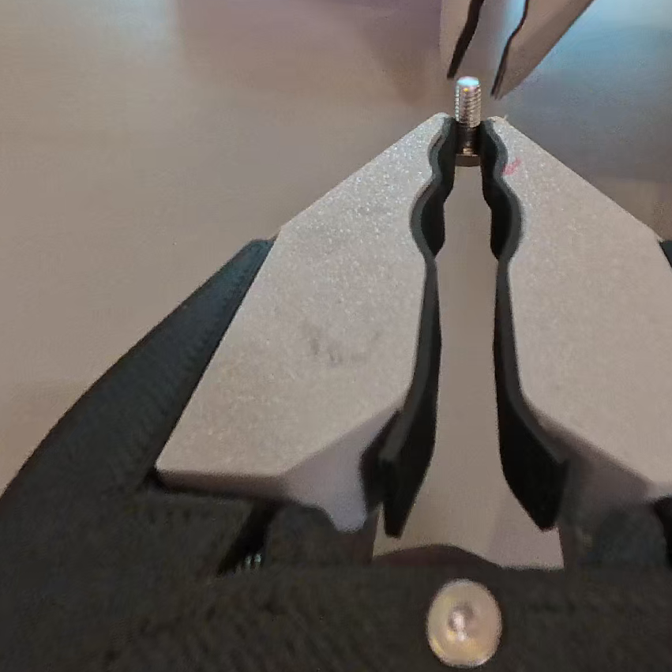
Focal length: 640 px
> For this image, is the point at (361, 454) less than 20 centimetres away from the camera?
Yes.
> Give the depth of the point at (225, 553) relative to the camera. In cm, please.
~6.8 centimetres.
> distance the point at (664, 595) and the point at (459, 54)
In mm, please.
~245 millimetres.
